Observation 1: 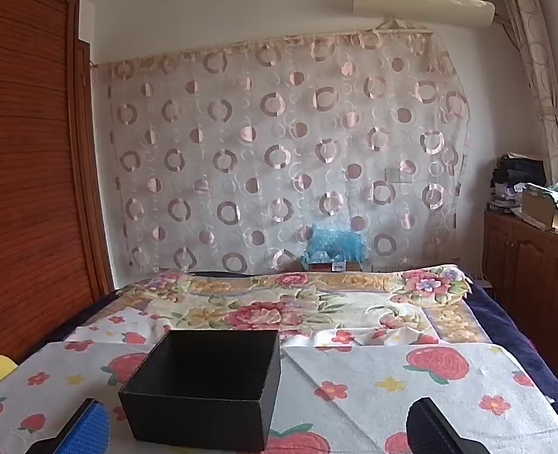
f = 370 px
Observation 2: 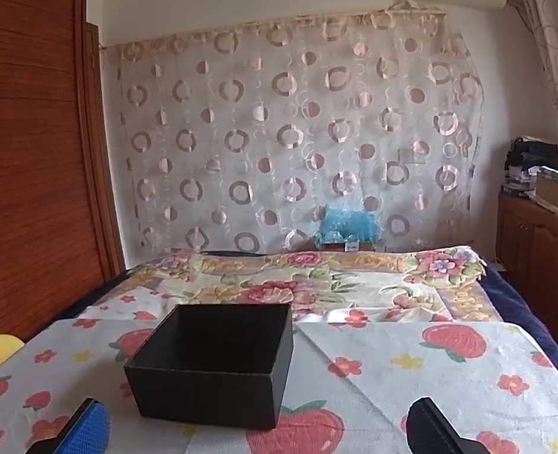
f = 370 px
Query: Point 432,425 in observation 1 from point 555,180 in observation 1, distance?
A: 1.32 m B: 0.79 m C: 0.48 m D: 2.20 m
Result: D
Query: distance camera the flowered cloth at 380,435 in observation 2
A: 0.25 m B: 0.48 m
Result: A
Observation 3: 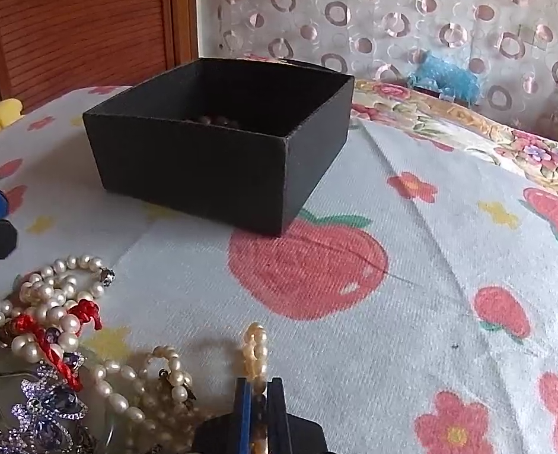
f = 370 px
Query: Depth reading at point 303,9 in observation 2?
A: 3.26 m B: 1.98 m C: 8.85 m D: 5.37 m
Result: B
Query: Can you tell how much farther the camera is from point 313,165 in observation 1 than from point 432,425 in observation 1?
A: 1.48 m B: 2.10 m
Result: B
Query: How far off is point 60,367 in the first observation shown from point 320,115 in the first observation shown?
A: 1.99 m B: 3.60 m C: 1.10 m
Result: A
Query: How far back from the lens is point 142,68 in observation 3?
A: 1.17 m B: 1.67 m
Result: A
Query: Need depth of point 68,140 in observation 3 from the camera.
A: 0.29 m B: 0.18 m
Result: A
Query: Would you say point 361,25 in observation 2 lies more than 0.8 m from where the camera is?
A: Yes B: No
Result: A
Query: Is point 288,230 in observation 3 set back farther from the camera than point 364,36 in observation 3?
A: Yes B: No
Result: B
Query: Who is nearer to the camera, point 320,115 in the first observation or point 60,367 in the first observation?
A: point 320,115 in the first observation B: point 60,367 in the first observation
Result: B
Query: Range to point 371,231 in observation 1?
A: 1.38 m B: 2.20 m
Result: B
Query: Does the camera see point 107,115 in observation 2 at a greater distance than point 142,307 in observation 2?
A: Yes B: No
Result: A
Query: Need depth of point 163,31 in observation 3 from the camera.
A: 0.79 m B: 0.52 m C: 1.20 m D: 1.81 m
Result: C
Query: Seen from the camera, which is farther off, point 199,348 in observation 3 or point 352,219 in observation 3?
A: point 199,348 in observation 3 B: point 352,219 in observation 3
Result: B
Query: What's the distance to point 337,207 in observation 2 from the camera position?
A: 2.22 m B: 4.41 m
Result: A
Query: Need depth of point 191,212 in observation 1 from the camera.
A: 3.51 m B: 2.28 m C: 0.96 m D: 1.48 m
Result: B
